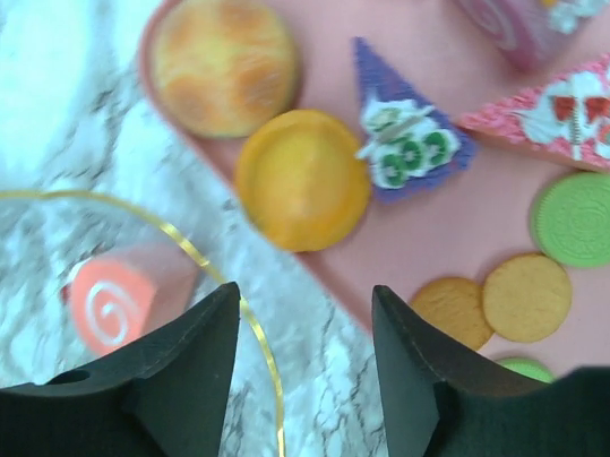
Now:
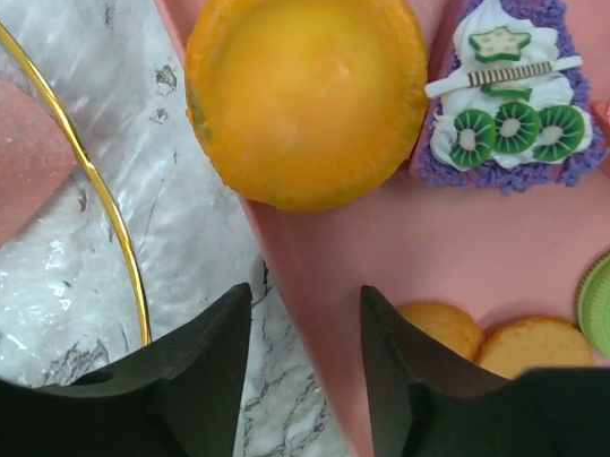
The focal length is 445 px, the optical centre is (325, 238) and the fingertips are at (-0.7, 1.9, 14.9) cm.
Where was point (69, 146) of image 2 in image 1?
[191, 262]
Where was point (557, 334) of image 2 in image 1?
[527, 263]
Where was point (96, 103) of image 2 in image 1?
[197, 234]
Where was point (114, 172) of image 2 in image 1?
[219, 268]
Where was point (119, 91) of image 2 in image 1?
[206, 223]
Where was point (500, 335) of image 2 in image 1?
[488, 279]
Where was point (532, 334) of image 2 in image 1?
[509, 270]
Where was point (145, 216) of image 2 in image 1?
[245, 288]
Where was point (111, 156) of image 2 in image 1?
[214, 260]
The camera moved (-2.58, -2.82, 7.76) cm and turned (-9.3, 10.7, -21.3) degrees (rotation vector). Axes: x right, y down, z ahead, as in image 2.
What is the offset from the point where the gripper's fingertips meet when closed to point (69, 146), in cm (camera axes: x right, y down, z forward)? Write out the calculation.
Match in image 1: (191, 262)
Lens distortion: small
Corrected for the turn = (191, 262) rotated by (9.3, -10.7, 21.3) degrees = (107, 118)
Parallax in x = 107 - 69 = 38 px
Pixels from centre = 107 - 325 = -218 px
Depth = (focal length × move right - pixels from centre × move ahead) / parallax = (445 × (-2.58) - (-218) × 7.76) / 38 = (-1148.1 - (-1691.68)) / 38 = 543.58 / 38 = 14.3 cm
Right of the camera = (x - centre x) × depth / focal length = (69 - 325) × 14.3 / 445 = -8.2 cm
Down from the camera = (y - centre y) × depth / focal length = (146 - 238) × 14.3 / 445 = -3.0 cm
From the fingertips = (right, down, depth) - fingertips = (-8.2, -3.0, 14.3) - (-0.7, 1.9, 14.9) = (-7.5, -4.9, -0.6) cm
Is that point where the fingertips would close? no
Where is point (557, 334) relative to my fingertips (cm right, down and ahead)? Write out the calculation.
Match in image 1: (527, 263)
Lens distortion: small
Corrected for the turn = (527, 263) rotated by (9.3, -10.7, 21.3) degrees = (426, 245)
Parallax in x = 426 - 557 = -131 px
Pixels from centre = 426 - 325 = 101 px
Depth = (focal length × move right - pixels from centre × move ahead) / parallax = (445 × (-2.58) - 101 × 7.76) / (-131) = (-1148.1 - 783.76) / (-131) = -1931.86 / (-131) = 14.7 cm
Right of the camera = (x - centre x) × depth / focal length = (557 - 325) × 14.7 / 445 = 7.7 cm
Down from the camera = (y - centre y) × depth / focal length = (334 - 238) × 14.7 / 445 = 3.2 cm
From the fingertips = (right, down, depth) - fingertips = (7.7, 3.2, 14.7) - (-0.7, 1.9, 14.9) = (8.4, 1.3, -0.2) cm
Is that point where the fingertips would close? no
